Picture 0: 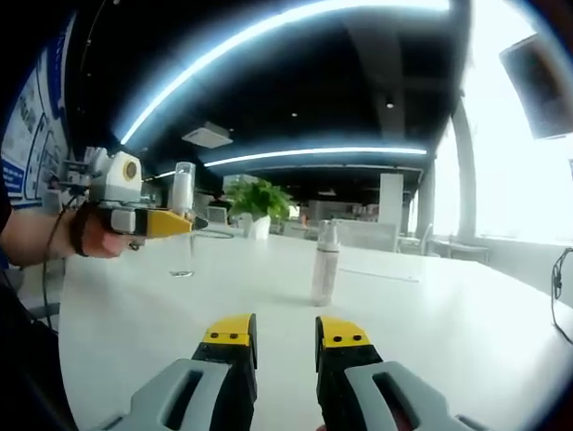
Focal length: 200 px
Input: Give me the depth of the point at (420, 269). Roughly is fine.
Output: about 2 feet
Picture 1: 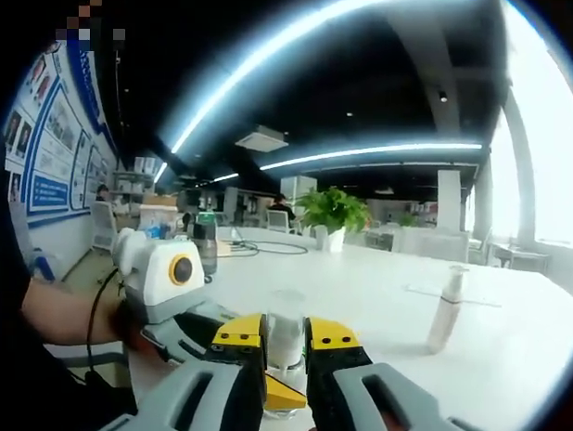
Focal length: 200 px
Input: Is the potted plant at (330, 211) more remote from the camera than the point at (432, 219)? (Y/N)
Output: N
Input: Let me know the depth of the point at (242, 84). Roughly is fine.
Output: about 8 feet
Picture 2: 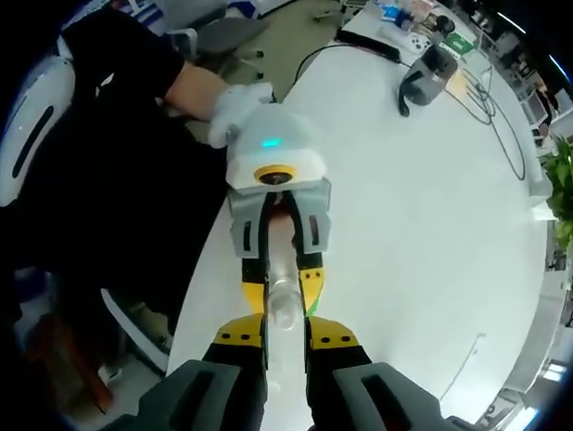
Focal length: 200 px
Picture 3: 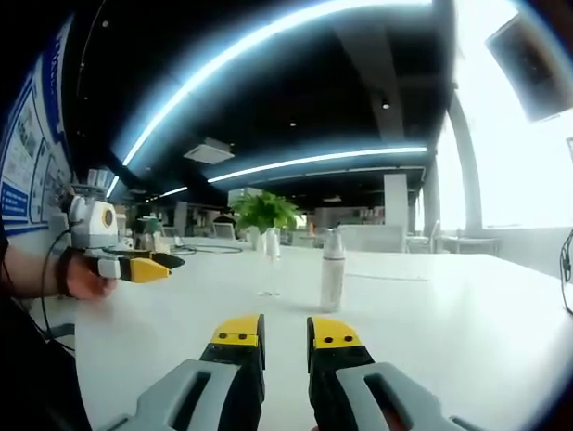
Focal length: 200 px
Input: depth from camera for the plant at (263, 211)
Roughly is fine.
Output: about 3 feet
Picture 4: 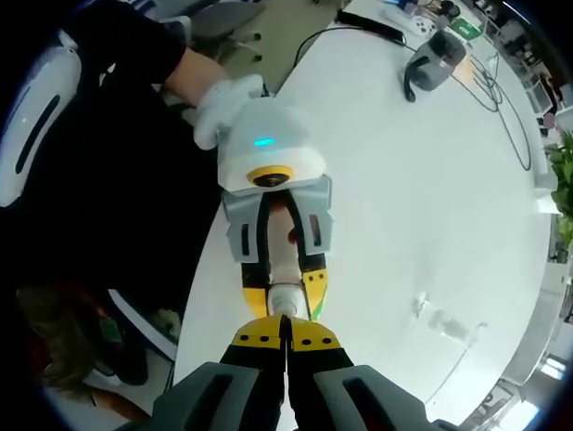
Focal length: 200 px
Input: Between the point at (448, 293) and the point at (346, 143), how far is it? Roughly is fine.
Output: about 1 foot
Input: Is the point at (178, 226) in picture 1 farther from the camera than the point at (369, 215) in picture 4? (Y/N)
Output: Y
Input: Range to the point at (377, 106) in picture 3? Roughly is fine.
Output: about 8 feet
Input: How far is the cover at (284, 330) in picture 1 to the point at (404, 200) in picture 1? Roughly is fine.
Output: about 19 feet
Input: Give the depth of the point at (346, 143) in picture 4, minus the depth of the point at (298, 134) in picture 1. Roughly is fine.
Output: -12 feet
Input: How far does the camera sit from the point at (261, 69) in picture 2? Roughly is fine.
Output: about 4 feet
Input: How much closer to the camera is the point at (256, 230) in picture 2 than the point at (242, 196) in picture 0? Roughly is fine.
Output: 3 feet
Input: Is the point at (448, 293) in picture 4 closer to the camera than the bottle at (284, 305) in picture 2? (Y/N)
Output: N
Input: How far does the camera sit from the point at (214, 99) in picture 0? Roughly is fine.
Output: about 9 feet
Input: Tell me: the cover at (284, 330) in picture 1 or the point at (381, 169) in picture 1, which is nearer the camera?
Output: the cover at (284, 330) in picture 1
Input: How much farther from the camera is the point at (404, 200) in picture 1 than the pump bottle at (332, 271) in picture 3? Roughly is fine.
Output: 15 feet
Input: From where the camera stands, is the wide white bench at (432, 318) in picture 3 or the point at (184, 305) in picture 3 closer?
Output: the wide white bench at (432, 318) in picture 3
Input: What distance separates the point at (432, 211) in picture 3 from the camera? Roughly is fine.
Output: about 11 feet
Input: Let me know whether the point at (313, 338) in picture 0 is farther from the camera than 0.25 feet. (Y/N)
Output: Y
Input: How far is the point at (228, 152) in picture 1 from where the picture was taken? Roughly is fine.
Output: about 16 feet
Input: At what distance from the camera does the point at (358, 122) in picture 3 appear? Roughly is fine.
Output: about 9 feet
